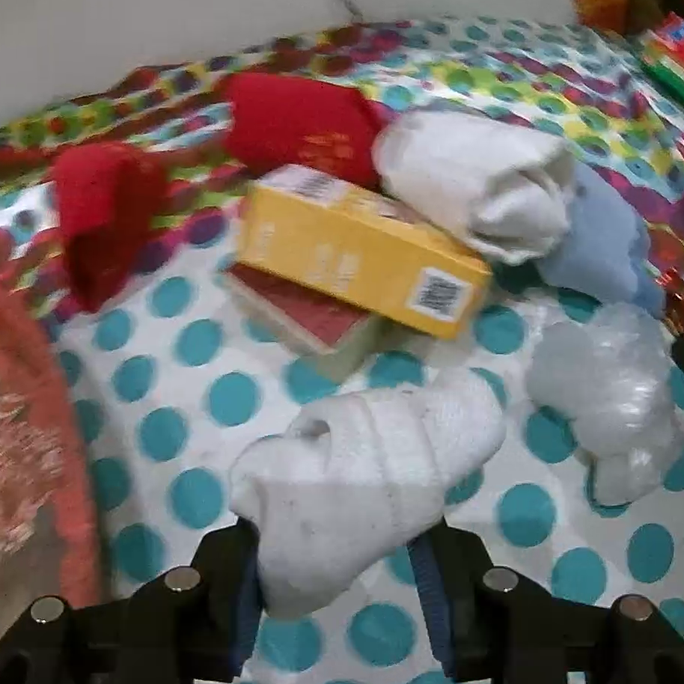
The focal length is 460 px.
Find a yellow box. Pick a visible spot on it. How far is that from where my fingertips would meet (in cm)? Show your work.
Where the fingertips would meet: at (338, 487), depth ≈ 13.1 cm
Yellow box: at (329, 235), depth ≈ 14.8 cm
Ahead = object depth - fingertip depth = 14.8 - 13.1 = 1.7 cm
Right of the fingertips ≈ -0.3 cm
Down from the fingertips ≈ -7.9 cm
Straight-line distance = √(ahead² + right² + down²) = √(1.7² + (-0.3)² + (-7.9)²) = 8.1 cm
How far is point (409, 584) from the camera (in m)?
0.150
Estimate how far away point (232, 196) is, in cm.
24.1
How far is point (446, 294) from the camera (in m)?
0.151
